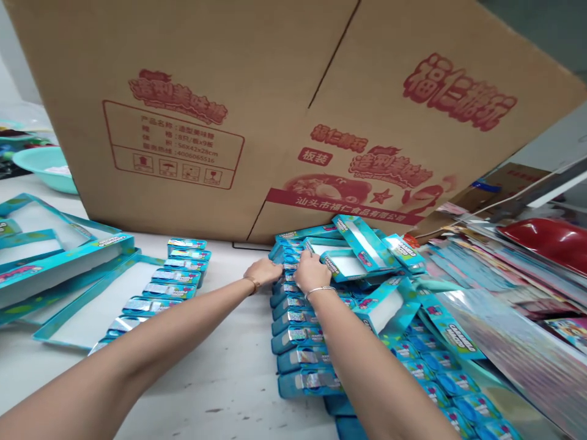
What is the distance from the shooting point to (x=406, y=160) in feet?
1.606

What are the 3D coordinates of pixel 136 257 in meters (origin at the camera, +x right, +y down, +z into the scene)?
(-0.374, 0.118, 0.416)

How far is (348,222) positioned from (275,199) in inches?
10.51

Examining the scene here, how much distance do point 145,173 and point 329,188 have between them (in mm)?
431

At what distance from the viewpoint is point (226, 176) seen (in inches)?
16.53

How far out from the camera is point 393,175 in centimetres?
51.8

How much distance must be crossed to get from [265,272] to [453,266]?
0.728m

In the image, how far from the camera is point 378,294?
421 mm

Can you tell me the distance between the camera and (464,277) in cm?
71.1

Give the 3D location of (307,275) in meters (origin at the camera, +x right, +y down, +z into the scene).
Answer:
(0.026, 0.151, 0.402)

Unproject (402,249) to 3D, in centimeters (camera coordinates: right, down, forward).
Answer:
(22.8, 8.2, 43.5)

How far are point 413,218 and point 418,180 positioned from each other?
20.2cm

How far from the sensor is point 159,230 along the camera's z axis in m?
0.499

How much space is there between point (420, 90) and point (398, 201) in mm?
338

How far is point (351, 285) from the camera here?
19.65 inches

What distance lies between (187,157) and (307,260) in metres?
0.387

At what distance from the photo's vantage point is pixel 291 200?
20.32 inches

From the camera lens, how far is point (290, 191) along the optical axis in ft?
1.594
